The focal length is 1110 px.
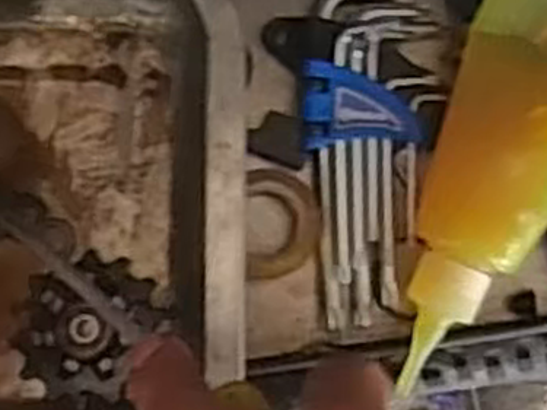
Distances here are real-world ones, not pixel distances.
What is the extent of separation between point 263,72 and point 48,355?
0.443ft

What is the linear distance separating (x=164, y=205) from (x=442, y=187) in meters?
0.104

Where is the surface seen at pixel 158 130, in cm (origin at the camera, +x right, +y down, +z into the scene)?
(-4.2, -2.7, 40.4)

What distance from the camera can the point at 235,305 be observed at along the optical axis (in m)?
0.364

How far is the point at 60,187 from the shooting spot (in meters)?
0.408

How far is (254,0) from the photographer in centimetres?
43.3

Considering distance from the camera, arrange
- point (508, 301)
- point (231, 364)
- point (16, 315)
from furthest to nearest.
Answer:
point (508, 301), point (16, 315), point (231, 364)

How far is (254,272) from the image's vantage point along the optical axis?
42.0cm

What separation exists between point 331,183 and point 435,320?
6.5 cm

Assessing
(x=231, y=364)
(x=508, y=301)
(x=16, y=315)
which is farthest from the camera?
(x=508, y=301)

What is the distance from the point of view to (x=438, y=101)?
42.4 cm

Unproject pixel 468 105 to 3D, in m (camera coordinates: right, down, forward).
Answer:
(0.073, -0.037, 0.418)

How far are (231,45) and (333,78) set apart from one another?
6.1 centimetres

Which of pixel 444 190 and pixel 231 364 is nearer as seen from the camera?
pixel 231 364

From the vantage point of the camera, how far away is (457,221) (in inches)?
16.29

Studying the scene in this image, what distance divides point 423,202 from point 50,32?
15.2 cm

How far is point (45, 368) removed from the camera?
15.78 inches

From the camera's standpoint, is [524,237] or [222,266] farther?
[524,237]

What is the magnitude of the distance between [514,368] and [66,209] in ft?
1.149

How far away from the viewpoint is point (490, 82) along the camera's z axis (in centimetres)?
41.7

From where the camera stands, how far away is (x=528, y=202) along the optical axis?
403mm

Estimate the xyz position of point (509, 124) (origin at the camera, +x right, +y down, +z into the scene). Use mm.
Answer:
(87, -30, 413)

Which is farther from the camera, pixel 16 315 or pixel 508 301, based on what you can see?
pixel 508 301
